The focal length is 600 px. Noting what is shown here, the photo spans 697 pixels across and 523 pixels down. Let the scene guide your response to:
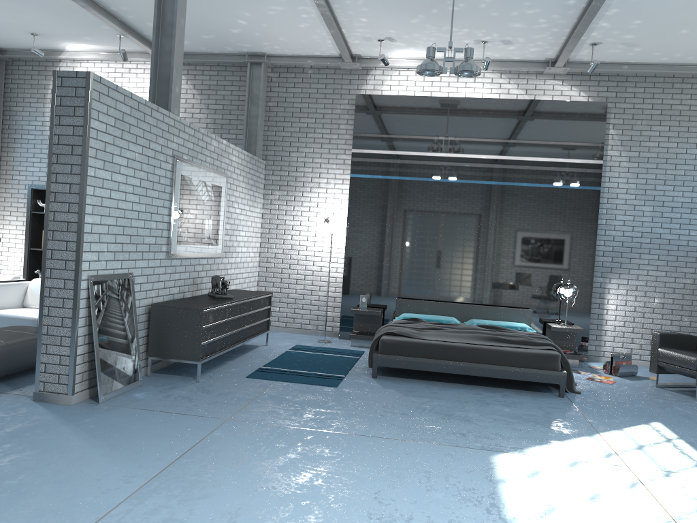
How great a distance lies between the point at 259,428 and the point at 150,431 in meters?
0.74

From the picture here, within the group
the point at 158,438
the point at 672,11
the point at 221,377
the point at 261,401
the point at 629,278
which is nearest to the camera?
the point at 158,438

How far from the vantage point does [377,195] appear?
28.0 feet

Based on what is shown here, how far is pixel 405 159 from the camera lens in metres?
8.46

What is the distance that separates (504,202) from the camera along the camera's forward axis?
8.27 m

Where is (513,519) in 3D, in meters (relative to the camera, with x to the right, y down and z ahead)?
(0.85, 1.32, 3.10)

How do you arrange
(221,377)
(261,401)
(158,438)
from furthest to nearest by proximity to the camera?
(221,377)
(261,401)
(158,438)

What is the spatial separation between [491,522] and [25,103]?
9488 mm

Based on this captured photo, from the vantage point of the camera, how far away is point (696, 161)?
8.03 metres

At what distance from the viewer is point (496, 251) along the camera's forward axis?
8292 millimetres

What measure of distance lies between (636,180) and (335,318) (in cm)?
454

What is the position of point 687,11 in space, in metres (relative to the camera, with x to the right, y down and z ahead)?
(3.50, -2.58, 6.24)

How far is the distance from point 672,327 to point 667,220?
4.74 ft

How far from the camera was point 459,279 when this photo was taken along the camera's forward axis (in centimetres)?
837

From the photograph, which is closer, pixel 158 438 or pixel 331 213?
pixel 158 438

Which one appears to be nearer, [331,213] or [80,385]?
[80,385]

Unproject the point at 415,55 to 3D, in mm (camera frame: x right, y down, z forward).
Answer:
(916, -2812, 8244)

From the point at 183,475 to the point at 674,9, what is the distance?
6382 millimetres

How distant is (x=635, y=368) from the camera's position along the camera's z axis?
7351mm

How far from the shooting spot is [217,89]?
9.02 metres

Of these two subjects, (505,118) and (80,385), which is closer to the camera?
(80,385)

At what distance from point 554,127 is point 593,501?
231 inches

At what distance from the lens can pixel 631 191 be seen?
815cm
